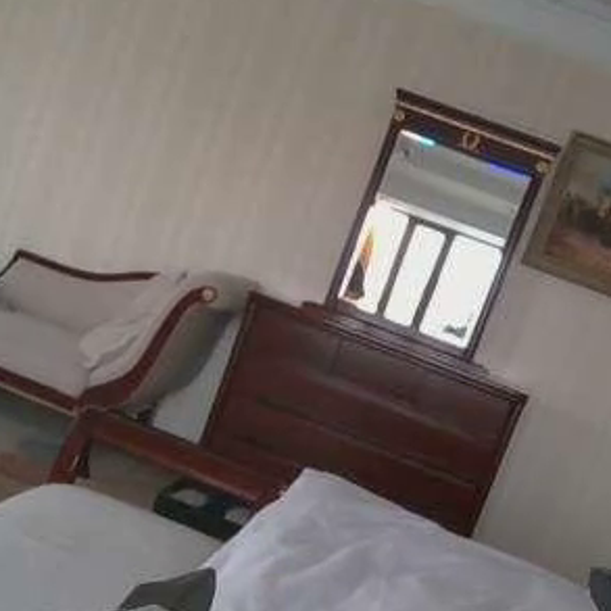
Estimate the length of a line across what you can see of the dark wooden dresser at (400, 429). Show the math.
Physical span ≈ 112.7 cm
Opposite edges: (229, 366), (497, 466)
Apparent span = √((497 − 229)² + (466 − 366)²) = 286 px
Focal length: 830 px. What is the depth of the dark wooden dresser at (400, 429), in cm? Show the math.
Depth = focal length × physical span / apparent span = 830 × 112.7 / 286 = 327.1 cm
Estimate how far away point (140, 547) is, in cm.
154.3
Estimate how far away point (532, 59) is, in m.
3.51
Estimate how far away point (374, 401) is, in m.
3.24
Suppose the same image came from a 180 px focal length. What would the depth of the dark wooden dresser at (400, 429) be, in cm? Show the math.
Depth = focal length × physical span / apparent span = 180 × 112.7 / 286 = 70.9 cm
